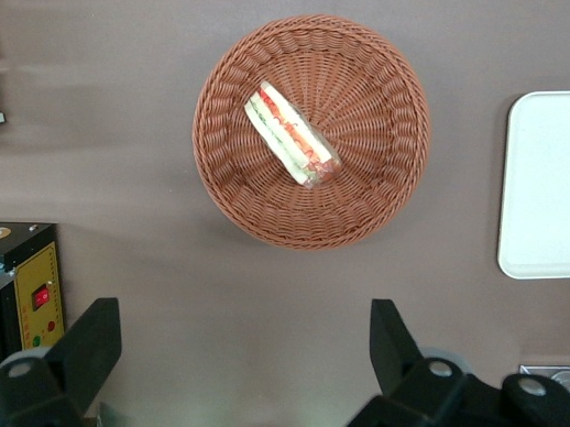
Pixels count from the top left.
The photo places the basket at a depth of 55.2 centimetres.
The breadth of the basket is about 29.1 centimetres.
